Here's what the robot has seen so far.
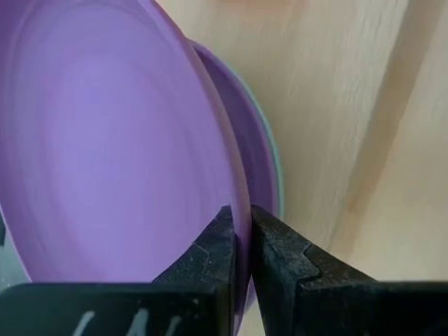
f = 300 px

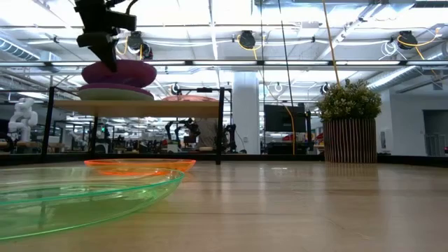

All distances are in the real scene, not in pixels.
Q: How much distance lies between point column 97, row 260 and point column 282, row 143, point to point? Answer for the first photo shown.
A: 13.3 centimetres.
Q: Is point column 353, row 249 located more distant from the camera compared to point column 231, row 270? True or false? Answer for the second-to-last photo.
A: True.
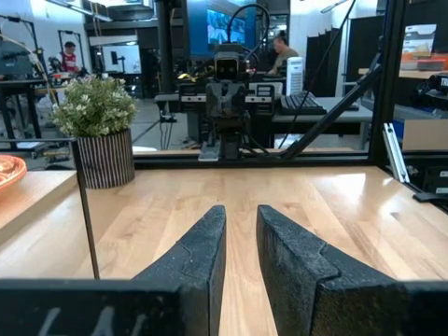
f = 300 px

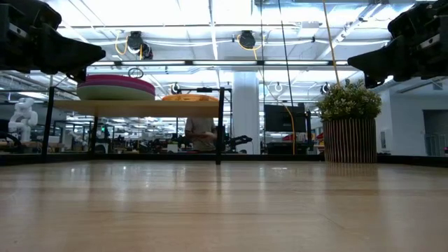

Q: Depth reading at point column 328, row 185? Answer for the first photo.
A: 17.3 centimetres.
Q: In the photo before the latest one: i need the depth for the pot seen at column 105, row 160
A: 64.1 centimetres.
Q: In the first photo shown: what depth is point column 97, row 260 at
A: 17.9 centimetres.
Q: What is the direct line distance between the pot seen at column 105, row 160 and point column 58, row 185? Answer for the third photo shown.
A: 37.5 centimetres.
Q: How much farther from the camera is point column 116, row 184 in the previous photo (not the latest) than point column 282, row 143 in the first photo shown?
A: 48.4 centimetres.
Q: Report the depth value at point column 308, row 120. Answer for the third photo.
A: 106.3 centimetres.
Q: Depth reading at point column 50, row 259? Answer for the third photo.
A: 41.6 centimetres.
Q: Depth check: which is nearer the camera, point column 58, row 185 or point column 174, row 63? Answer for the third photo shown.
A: Point column 58, row 185.
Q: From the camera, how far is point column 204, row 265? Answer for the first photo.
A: 6.4 centimetres.
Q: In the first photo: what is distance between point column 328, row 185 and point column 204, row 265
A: 12.7 centimetres.
